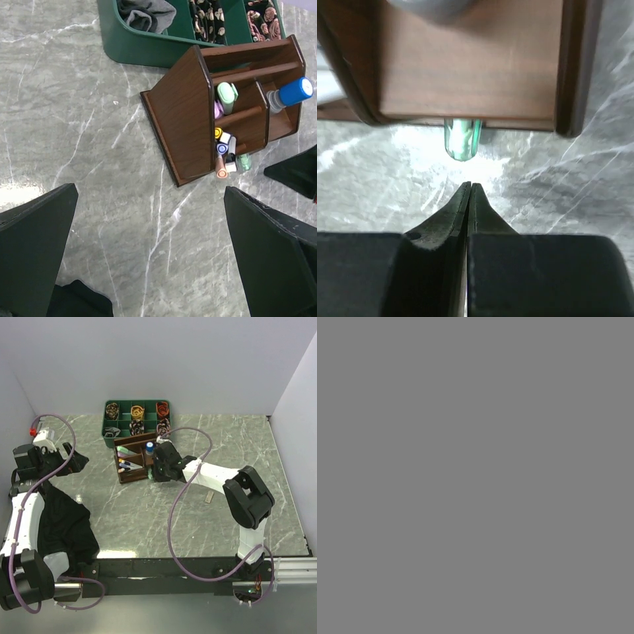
The blue-capped cylinder seen at column 293, row 91 lies ahead of the gripper tips, along the gripper axis, by 19.2cm.
The horizontal offset in the image from the tool tip to the blue-capped cylinder seen at column 293, row 91 is 17.1cm right.
